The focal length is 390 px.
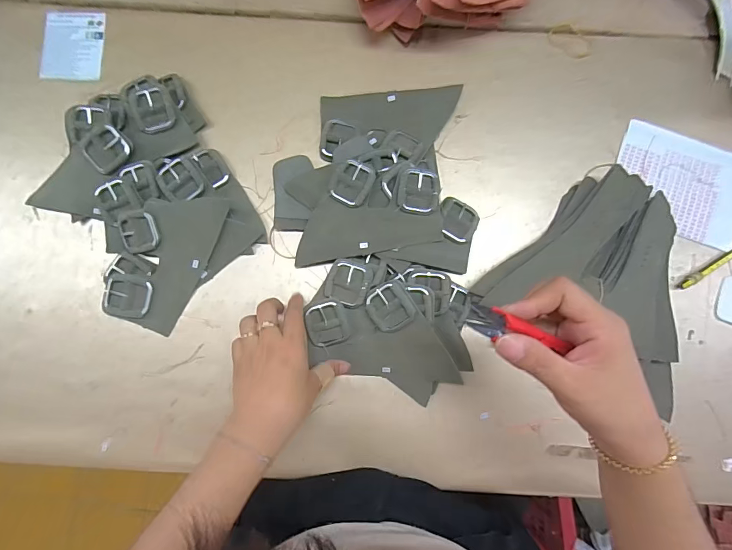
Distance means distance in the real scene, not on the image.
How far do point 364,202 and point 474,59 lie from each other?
0.231 meters

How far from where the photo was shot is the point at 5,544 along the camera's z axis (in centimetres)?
106.0

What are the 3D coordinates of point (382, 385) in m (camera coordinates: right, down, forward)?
(0.018, 0.119, 0.424)

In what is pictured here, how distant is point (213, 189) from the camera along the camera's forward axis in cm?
44.0

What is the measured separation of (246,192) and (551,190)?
1.137 feet

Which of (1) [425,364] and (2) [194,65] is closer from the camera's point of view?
(1) [425,364]

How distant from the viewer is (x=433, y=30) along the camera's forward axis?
474mm

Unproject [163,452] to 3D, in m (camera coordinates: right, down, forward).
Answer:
(-0.212, 0.187, 0.413)

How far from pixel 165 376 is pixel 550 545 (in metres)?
0.677

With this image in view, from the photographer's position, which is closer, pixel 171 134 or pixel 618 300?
pixel 618 300

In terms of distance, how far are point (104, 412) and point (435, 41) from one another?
1.841 ft

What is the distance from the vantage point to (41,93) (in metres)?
0.456

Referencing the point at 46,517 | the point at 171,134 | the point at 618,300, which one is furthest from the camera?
the point at 46,517

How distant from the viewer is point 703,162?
17.50 inches

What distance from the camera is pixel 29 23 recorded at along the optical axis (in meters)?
0.467

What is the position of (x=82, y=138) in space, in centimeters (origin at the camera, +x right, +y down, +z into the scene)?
(-31.1, -15.0, 43.2)

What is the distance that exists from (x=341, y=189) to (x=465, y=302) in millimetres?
182

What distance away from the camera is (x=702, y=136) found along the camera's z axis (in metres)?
0.463

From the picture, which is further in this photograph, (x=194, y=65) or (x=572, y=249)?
(x=194, y=65)

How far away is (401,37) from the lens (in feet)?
1.505

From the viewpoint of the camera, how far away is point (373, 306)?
408mm

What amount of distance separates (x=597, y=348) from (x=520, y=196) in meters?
0.246

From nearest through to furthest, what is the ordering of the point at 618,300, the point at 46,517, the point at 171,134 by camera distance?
the point at 618,300 → the point at 171,134 → the point at 46,517
